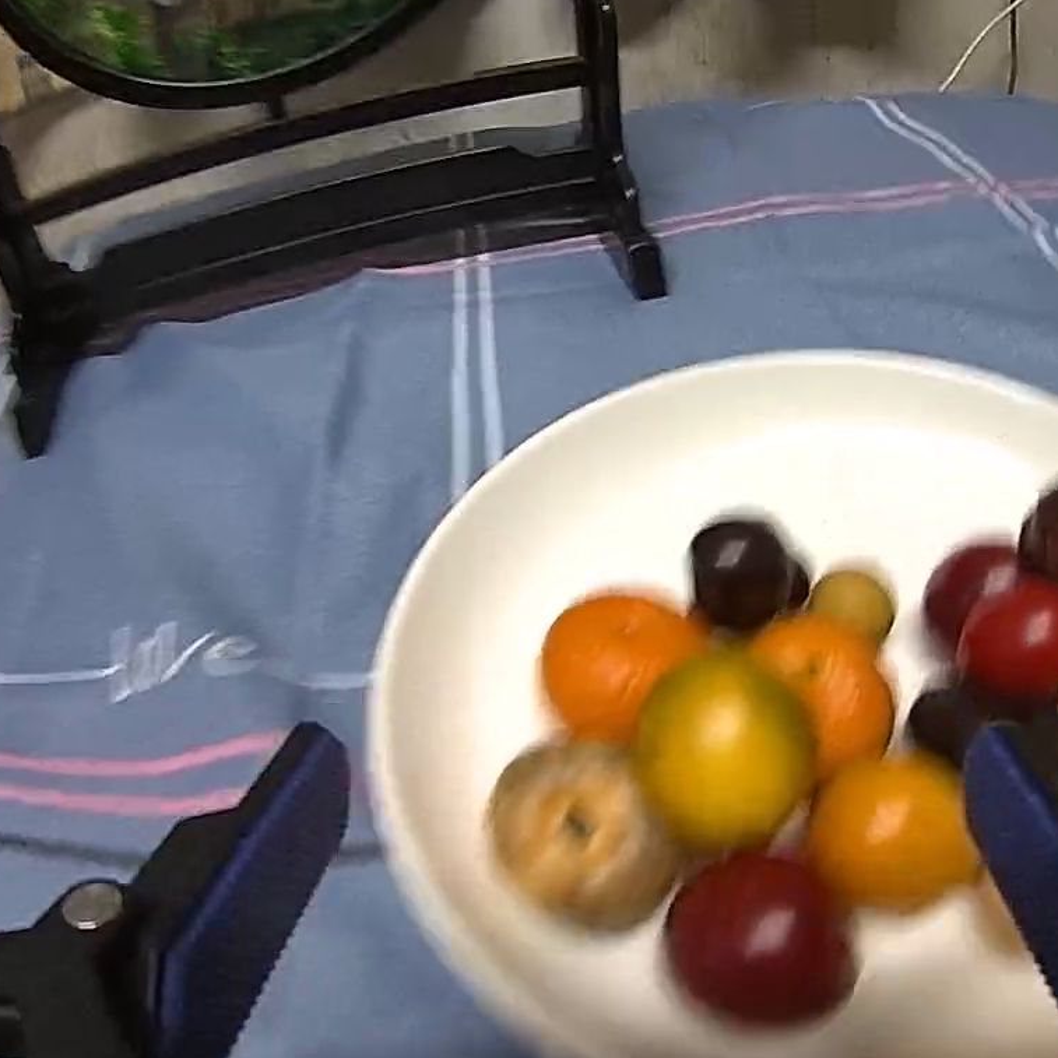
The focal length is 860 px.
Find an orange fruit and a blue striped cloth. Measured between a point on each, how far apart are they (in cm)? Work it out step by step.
Orange fruit: at (610, 646), depth: about 20.1 cm
Blue striped cloth: at (66, 653), depth: about 25.6 cm
Difference in the image plane: about 20.4 cm
Depth difference = 25.6 - 20.1 = 5.5 cm
Straight-line distance = sqrt(difference in the image plane^2 + depth difference^2) = sqrt(20.4^2 + 5.5^2) = 21.1 cm
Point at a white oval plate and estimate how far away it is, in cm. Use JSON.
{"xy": [874, 457], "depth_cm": 29.3}
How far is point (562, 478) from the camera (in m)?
0.277
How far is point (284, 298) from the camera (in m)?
0.443
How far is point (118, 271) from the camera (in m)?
0.400
